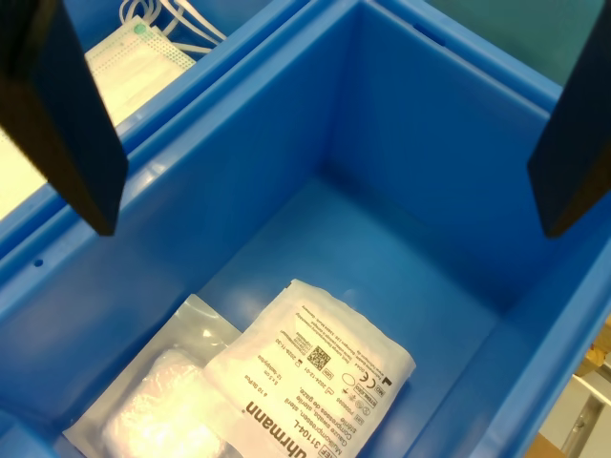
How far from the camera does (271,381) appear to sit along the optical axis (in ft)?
0.866

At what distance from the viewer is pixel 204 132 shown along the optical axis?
0.699 feet

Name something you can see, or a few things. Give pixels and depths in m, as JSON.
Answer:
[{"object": "puffier white packet", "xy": [158, 405], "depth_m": 0.254}, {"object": "deep blue bin", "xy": [401, 125], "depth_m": 0.285}, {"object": "flat white cotton packet", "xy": [315, 367], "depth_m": 0.270}]

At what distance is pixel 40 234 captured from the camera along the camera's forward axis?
0.607ft

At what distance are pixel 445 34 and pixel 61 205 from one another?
0.157 metres

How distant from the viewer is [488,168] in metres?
0.265

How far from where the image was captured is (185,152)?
20.8 cm

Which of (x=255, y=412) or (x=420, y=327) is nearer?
(x=255, y=412)

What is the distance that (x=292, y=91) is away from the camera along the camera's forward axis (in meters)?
0.249

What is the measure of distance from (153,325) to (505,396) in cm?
17.0

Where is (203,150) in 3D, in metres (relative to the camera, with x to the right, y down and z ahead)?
(-0.038, -0.029, 0.217)

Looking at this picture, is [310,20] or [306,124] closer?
[310,20]

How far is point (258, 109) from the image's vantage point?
233mm

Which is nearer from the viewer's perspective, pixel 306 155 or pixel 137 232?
pixel 137 232

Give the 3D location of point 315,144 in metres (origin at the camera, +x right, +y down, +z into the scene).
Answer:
(0.004, -0.045, 0.320)

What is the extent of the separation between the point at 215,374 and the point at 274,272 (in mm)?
72

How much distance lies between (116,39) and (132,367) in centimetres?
21.9

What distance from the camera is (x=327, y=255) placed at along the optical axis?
329 millimetres
